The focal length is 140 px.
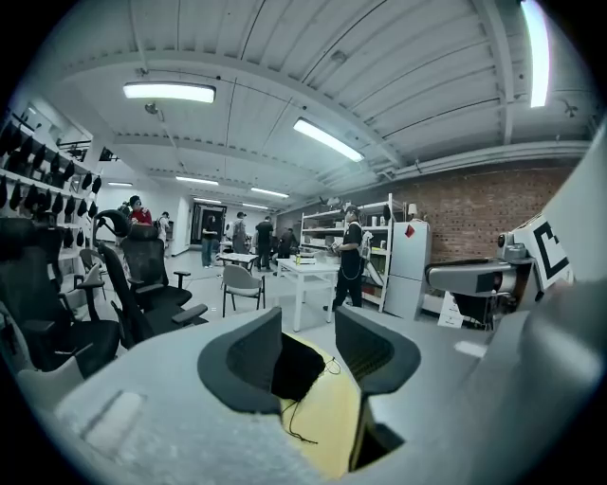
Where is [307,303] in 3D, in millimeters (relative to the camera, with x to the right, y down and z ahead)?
(37, 1143, 2365)

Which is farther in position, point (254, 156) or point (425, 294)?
point (254, 156)

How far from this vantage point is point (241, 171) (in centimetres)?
356.1

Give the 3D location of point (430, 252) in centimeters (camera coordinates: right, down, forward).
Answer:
(201.2, 23.1, 188.4)

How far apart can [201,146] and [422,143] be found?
400.0cm

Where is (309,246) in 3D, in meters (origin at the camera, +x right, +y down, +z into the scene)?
(0.119, 0.253, 4.212)

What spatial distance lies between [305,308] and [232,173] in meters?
3.952

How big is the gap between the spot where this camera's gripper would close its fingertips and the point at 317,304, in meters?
2.514

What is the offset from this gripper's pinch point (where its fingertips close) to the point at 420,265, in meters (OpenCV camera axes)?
(1.636, 0.342, 1.600)

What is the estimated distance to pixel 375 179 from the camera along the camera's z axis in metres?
2.851

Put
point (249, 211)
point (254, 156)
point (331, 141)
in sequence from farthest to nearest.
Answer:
point (249, 211)
point (254, 156)
point (331, 141)

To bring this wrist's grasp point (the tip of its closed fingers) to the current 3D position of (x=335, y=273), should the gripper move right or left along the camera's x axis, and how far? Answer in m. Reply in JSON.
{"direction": "right", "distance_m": 0.374}

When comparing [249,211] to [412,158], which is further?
[249,211]

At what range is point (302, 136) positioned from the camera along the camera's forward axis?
7.076 ft

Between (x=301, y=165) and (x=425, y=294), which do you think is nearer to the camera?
(x=425, y=294)

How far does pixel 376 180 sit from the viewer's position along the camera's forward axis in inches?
114.19

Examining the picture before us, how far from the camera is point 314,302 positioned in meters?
2.432

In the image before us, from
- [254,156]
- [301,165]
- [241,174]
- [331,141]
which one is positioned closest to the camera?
[331,141]

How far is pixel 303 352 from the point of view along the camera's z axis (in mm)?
429

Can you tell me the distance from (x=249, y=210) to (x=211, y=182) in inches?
77.24

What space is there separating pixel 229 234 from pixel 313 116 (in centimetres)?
323.3

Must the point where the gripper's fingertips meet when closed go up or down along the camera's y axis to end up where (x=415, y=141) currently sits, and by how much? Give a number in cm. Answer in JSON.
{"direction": "up", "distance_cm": 163.7}

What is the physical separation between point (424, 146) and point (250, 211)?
17.752ft

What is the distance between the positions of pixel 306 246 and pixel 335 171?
226.1 centimetres

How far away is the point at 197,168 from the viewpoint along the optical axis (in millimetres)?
3181

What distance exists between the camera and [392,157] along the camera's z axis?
81.23 inches

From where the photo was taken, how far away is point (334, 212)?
3.281m
